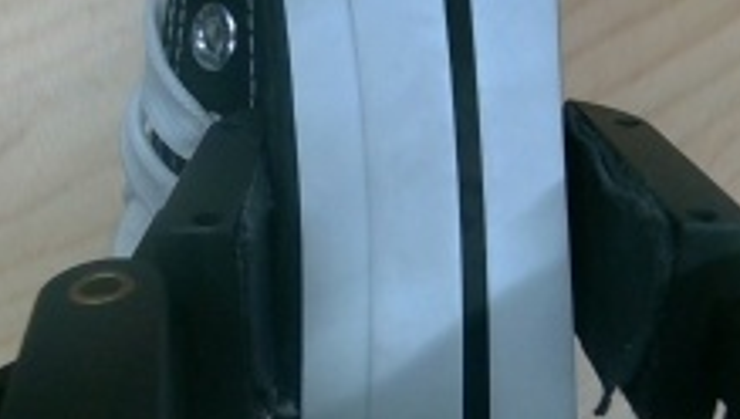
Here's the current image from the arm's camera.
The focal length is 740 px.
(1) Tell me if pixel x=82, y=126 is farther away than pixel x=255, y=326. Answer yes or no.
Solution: yes
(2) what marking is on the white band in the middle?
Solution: a black lengthwise stripe
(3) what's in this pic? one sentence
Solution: A close-up of a black and white sneaker between the black jaws of a gripper, over a pale wood-look surface.
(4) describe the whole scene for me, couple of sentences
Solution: A black shoe with white laces and a thick white sole sits between two black gripper jaws. The sole's edge faces the camera, with a dark stripe running along it. Behind it is a light wood-look surface.
